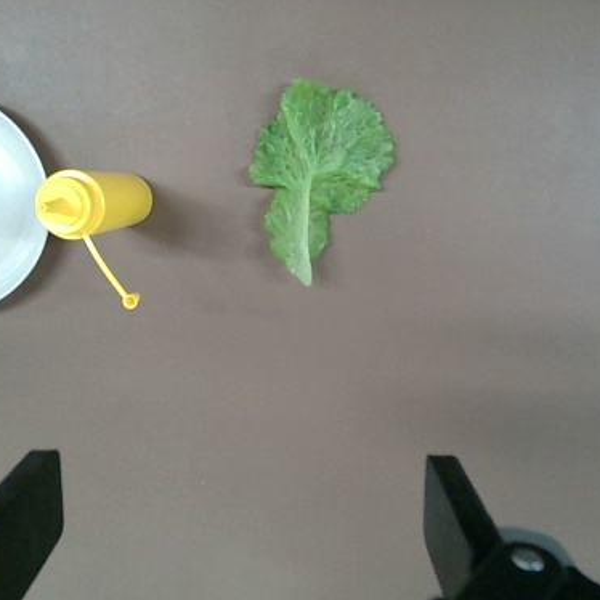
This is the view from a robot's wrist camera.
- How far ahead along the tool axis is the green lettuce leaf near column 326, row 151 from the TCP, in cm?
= 38.4
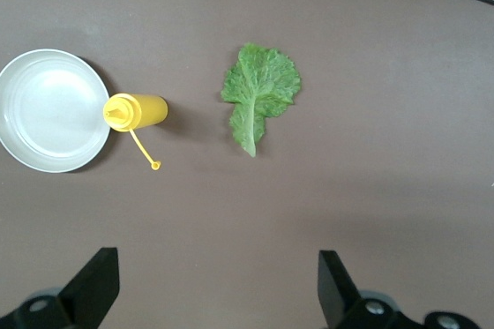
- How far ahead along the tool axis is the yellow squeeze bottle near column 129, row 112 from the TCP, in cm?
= 25.9
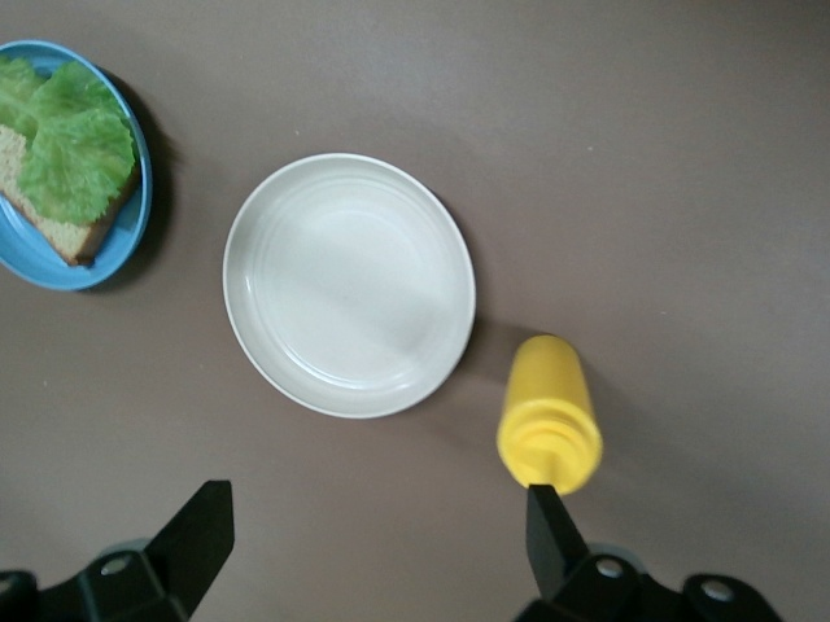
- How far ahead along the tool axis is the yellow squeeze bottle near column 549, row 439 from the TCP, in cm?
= 6.2
